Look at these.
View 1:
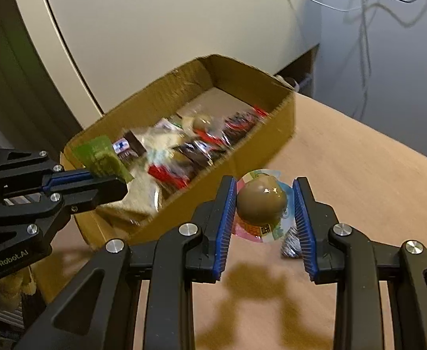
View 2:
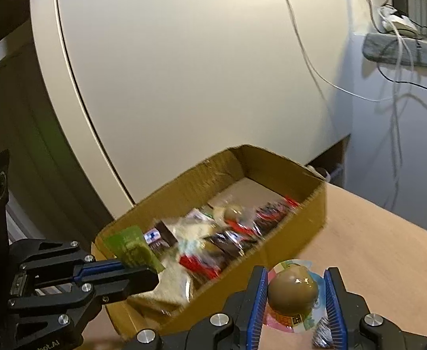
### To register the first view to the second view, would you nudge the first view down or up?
down

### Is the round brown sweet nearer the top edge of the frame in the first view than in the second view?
yes

